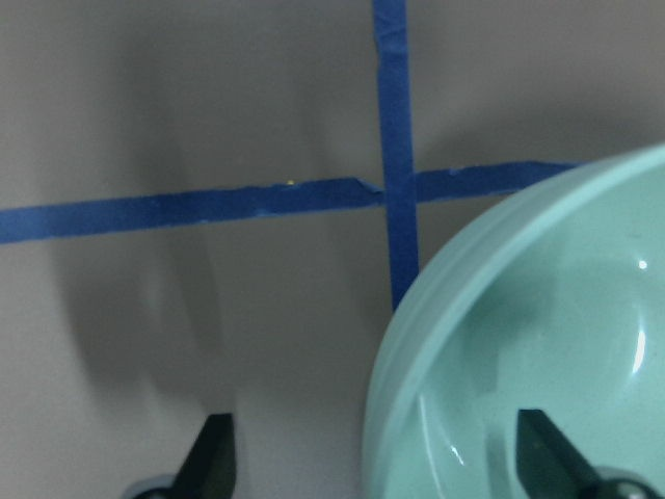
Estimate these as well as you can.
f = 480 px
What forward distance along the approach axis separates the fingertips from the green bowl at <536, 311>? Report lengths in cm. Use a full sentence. For the fingertips to be even with the green bowl at <536, 311>, the arm must advance 1.3 centimetres.
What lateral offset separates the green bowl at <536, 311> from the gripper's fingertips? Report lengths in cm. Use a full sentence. Relative to the jaws, the side-to-side position of the green bowl at <536, 311> is 5.8 centimetres right.
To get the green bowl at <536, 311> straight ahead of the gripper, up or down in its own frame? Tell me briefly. Go up.
